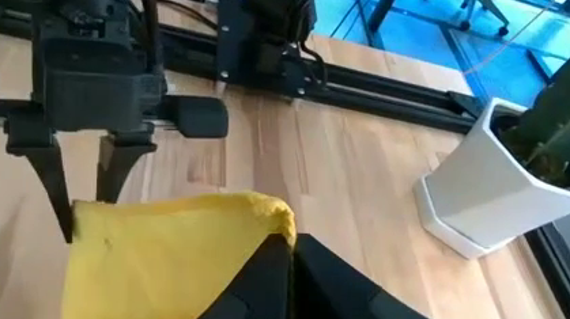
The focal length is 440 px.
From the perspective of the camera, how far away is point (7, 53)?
0.482 meters

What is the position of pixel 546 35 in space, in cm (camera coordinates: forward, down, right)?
(349.1, -91.9, 193.6)

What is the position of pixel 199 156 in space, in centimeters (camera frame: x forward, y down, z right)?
(48.6, -0.3, -9.6)

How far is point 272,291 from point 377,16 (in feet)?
8.904

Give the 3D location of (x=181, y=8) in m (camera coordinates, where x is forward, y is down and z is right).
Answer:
(0.652, -0.223, -0.154)

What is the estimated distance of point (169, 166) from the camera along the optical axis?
0.463 meters

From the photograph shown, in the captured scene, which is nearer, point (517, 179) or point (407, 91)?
point (517, 179)

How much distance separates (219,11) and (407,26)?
7.778ft

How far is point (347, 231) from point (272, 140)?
0.470 feet

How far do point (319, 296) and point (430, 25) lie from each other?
10.269 ft

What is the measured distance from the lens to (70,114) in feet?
0.627

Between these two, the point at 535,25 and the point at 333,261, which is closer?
the point at 333,261

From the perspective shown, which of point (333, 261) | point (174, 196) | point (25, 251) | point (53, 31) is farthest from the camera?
point (174, 196)

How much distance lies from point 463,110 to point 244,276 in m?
0.722

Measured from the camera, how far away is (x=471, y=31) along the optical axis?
3093 mm

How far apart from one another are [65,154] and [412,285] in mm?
384

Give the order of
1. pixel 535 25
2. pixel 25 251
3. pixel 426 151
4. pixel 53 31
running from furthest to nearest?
pixel 535 25 → pixel 426 151 → pixel 25 251 → pixel 53 31

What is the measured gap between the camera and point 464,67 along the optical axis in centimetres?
270.7

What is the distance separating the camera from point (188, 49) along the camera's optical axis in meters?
0.582

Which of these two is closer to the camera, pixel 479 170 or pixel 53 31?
pixel 53 31

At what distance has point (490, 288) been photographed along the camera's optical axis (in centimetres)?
51.5

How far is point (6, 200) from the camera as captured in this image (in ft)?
1.214

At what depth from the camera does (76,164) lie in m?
0.421
